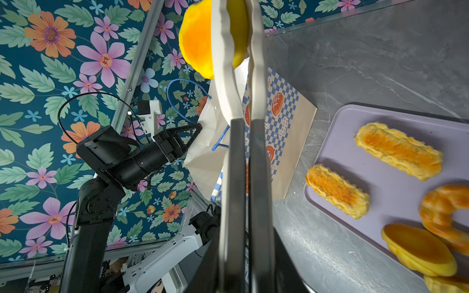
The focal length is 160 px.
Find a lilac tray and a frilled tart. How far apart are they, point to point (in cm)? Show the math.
Lilac tray: at (396, 191), depth ≈ 34.3 cm
Frilled tart: at (396, 149), depth ≈ 32.6 cm
Gap across the image ≈ 8.6 cm
Depth gap = 34.3 - 32.6 = 1.7 cm
Straight-line distance = √(gap across the image² + depth gap²) = √(8.6² + 1.7²) = 8.8 cm
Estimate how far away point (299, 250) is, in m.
0.45
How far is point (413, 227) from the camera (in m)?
0.30
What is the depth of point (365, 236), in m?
0.36
